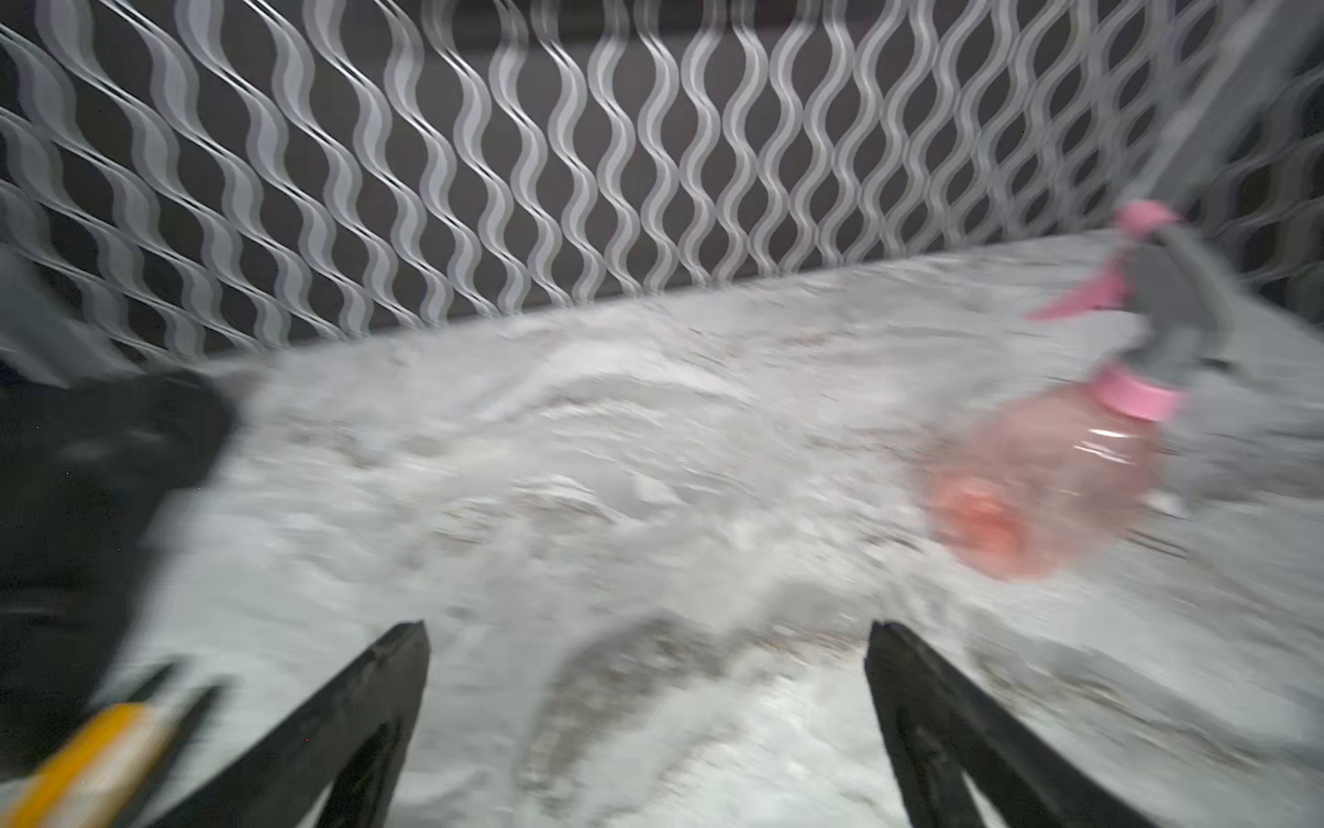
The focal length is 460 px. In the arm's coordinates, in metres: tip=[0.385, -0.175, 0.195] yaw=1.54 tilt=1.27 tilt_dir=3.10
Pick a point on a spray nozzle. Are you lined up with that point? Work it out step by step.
Spray nozzle: at (1174, 301)
Where the gripper would land, going straight down: (640, 795)
Error right in the image ≈ 0.230 m
Error up in the image ≈ 0.137 m
Image right, in the arm's axes = (cos(yaw), sin(yaw)) = (cos(1.54), sin(1.54)) = (0.031, 1.000)
Image up, in the arm's axes = (-sin(yaw), cos(yaw)) = (-1.000, 0.031)
Move = error right * image right + error up * image up = 0.230 * (0.031, 1.000) + 0.137 * (-1.000, 0.031) = (-0.130, 0.234) m
Goal = tip + move = (0.385, -0.175) + (-0.130, 0.234) = (0.255, 0.059) m
Distance to move = sqrt((-0.130)^2 + 0.234^2) = 0.268 m
Lined up (within 0.02 m)? 0.268 >= 0.02, so no
